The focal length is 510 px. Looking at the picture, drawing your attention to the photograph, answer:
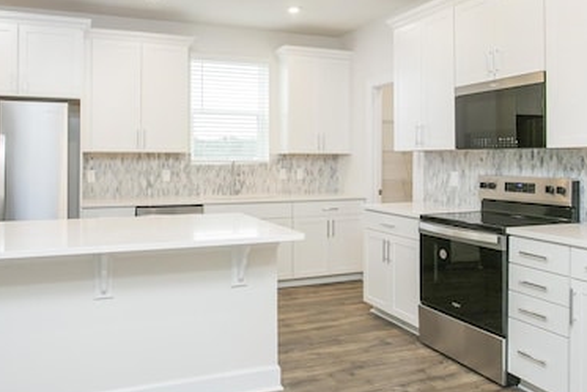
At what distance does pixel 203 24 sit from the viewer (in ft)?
17.9

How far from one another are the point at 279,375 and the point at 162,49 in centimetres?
337

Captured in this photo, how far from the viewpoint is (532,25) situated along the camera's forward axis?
10.1 feet

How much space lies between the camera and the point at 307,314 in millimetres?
4483

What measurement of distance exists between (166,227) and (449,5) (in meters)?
2.60

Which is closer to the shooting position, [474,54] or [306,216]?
[474,54]

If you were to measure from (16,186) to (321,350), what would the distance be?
2.75 m

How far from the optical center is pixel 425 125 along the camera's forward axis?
4.09 metres

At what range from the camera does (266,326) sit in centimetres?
307

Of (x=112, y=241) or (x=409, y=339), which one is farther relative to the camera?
(x=409, y=339)

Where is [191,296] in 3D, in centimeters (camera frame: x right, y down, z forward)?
(-57, 55, 289)

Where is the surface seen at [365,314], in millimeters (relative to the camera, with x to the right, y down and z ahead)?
(613, 990, 4511)

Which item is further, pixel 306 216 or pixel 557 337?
pixel 306 216

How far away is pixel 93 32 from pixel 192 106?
1279mm

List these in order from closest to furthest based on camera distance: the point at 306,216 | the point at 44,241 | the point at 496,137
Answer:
the point at 44,241, the point at 496,137, the point at 306,216

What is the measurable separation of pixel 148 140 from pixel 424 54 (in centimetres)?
275

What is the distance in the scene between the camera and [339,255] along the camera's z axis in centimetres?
556

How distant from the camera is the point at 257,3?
472 centimetres

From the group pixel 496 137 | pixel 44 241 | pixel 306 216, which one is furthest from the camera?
pixel 306 216

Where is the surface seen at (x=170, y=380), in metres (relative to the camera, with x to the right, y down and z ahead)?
(-0.67, 0.98, 2.87)

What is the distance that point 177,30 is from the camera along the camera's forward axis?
5.36 metres

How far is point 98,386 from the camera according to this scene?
2.73 m

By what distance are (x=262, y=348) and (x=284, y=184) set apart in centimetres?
308
